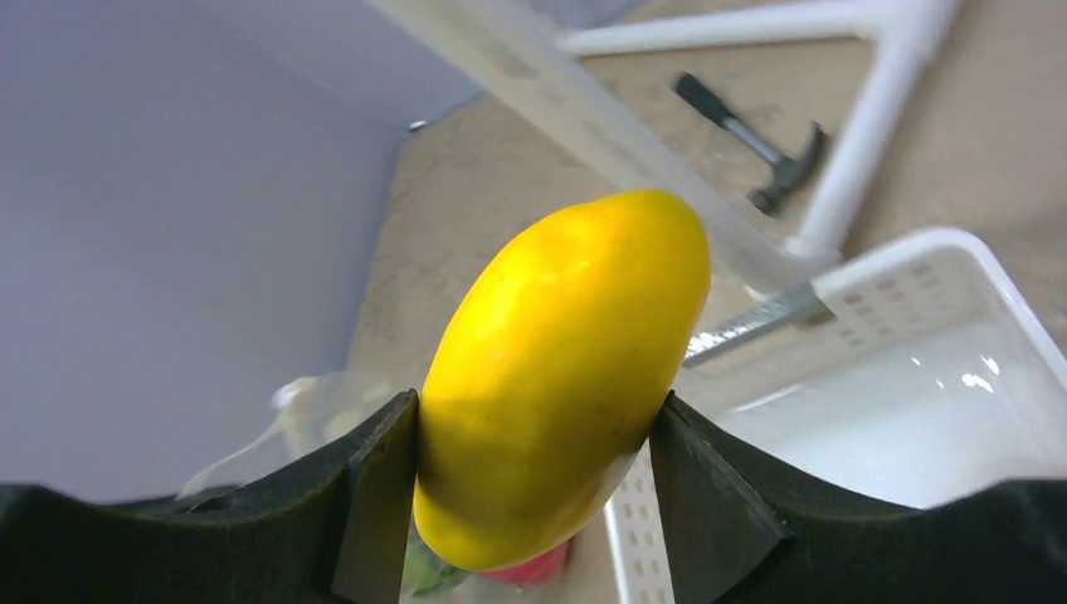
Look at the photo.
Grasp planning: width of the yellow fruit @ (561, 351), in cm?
I'd put it at 5.1 cm.

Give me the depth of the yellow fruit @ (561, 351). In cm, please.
Roughly 10.9 cm from the viewpoint.

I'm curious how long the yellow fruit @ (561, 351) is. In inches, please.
Roughly 3.9 in.

